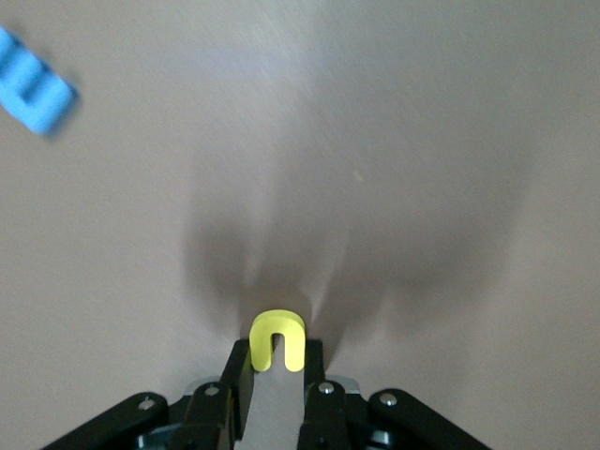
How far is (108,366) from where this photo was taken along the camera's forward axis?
16.4 cm

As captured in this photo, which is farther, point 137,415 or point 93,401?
point 93,401

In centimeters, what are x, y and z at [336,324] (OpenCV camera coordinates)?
(1.5, 4.3, 15.8)

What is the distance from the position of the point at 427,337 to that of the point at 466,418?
43mm

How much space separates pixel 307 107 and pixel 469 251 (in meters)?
0.090

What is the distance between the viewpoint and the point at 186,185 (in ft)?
0.498

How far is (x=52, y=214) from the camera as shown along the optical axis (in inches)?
6.13

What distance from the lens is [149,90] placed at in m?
0.147

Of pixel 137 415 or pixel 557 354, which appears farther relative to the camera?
pixel 557 354

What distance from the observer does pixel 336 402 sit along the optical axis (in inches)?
4.31

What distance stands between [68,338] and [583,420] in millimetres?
234

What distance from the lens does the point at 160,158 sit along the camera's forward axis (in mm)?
151

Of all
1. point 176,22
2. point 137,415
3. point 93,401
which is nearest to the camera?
point 137,415

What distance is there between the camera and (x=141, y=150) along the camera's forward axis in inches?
5.92

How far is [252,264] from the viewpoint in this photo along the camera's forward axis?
0.156 metres

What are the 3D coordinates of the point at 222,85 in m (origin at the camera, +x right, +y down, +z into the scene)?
(-0.032, -0.057, 0.146)
